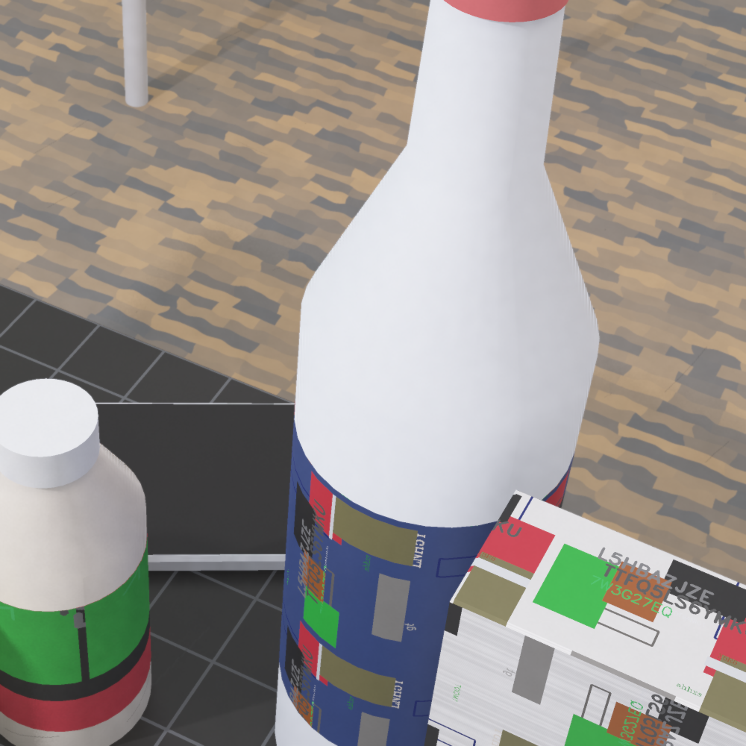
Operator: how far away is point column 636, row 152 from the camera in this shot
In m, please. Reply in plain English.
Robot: Estimated at 2.073 metres.
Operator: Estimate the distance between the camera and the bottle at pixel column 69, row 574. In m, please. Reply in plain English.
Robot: It's 0.471 metres away.
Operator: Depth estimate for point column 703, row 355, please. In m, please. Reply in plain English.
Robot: Around 1.818 metres.
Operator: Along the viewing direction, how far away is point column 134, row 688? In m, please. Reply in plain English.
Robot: 0.530 metres or so.
